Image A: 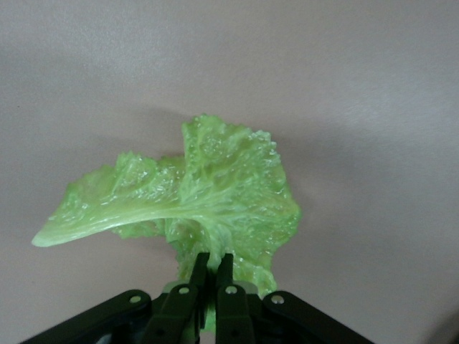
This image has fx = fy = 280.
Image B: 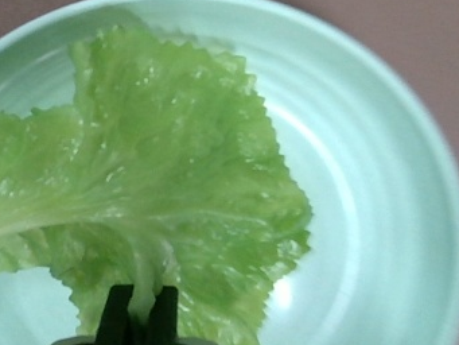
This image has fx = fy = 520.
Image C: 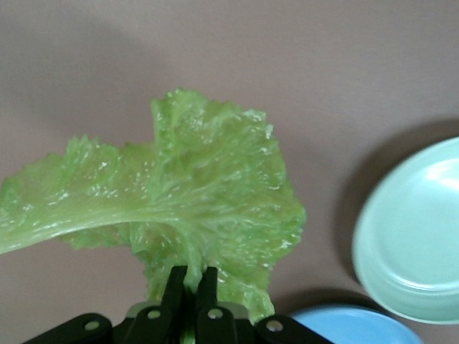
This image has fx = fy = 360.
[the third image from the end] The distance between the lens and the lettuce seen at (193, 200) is 13.7 centimeters.
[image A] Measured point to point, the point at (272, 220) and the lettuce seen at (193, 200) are 4.3 centimeters apart.
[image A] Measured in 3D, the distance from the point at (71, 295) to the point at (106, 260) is 4.8 centimeters.
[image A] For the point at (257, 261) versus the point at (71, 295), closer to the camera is the point at (257, 261).
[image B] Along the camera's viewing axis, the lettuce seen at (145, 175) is 15.2 centimeters out.
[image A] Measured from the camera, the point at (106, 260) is 23.2 centimeters away.
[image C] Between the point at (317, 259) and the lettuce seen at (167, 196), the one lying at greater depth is the point at (317, 259).
